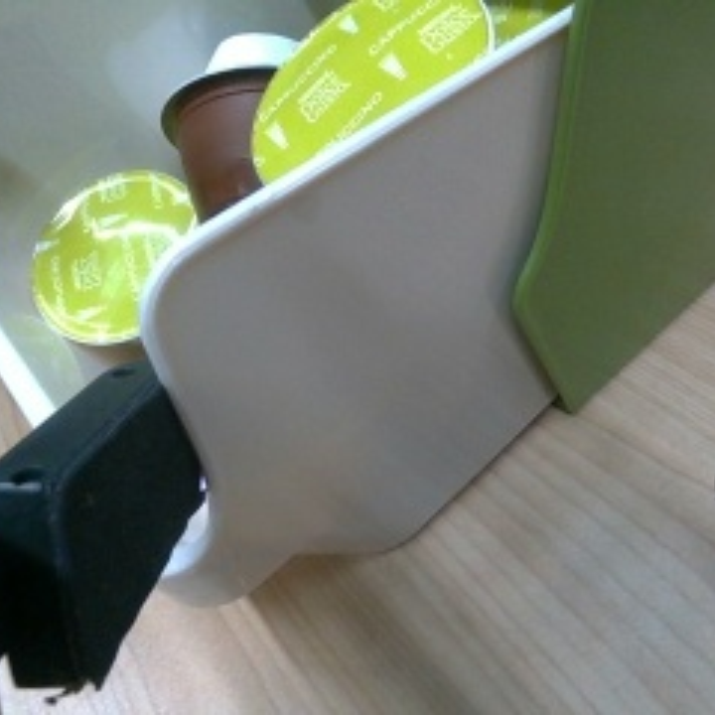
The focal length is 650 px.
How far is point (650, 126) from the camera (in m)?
0.131
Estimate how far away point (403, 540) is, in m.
0.166
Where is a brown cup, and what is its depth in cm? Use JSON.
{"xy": [210, 111], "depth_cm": 17.0}
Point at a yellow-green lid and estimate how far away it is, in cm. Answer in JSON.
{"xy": [117, 224], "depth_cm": 17.9}
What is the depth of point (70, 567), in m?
0.060
